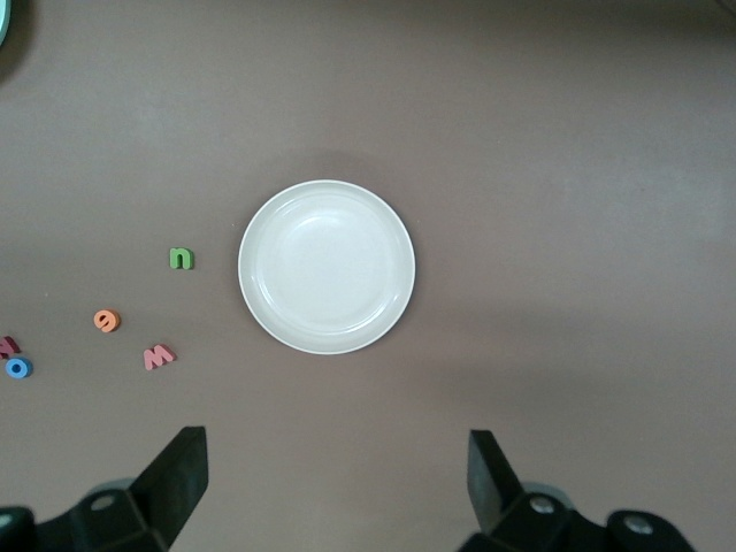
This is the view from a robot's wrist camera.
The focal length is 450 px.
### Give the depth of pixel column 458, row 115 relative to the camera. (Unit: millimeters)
500 millimeters

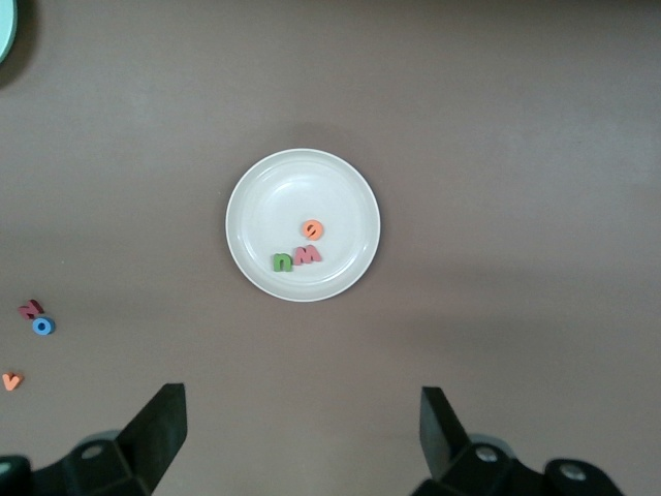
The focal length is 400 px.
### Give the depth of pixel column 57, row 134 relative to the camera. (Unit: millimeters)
516 millimeters

